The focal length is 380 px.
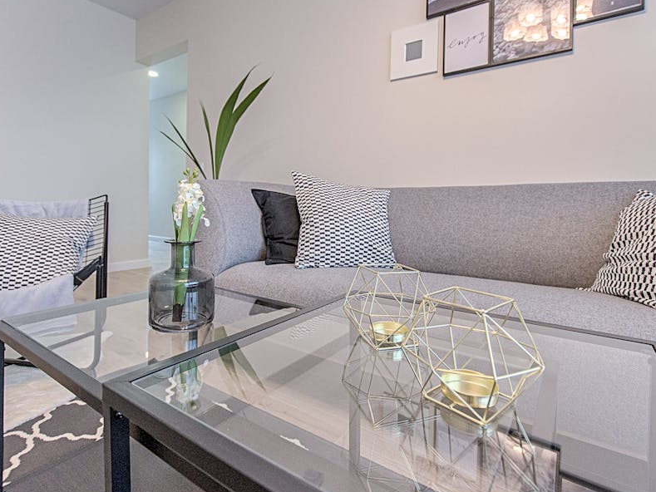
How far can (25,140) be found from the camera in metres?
3.06

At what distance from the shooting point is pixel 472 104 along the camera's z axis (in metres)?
1.78

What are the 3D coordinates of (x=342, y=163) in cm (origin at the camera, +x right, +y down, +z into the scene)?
(9, -50, 224)

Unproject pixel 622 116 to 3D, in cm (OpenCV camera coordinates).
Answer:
(116, -51, 147)

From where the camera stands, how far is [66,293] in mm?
1350

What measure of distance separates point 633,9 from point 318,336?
5.69 ft

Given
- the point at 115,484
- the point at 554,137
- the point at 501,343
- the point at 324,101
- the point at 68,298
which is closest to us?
the point at 115,484

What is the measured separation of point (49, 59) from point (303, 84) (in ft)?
7.83

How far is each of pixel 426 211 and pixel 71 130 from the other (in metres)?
3.29

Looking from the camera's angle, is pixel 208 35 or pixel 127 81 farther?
pixel 127 81

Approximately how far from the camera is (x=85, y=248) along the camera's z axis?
5.93 feet

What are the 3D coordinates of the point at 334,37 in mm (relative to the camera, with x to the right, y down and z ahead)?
(40, -1268, 2230)

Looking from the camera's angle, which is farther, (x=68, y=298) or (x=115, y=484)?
(x=68, y=298)

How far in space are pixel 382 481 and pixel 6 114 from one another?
3874 millimetres

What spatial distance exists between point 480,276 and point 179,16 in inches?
132

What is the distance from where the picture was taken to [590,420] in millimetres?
521

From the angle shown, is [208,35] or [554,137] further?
[208,35]

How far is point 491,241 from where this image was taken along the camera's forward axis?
4.83ft

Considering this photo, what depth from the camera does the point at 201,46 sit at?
303cm

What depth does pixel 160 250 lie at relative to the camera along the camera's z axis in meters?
5.17

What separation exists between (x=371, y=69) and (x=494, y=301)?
5.12ft

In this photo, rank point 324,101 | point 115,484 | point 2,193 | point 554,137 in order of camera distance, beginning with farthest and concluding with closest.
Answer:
point 2,193, point 324,101, point 554,137, point 115,484

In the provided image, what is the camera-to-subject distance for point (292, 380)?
0.62 m
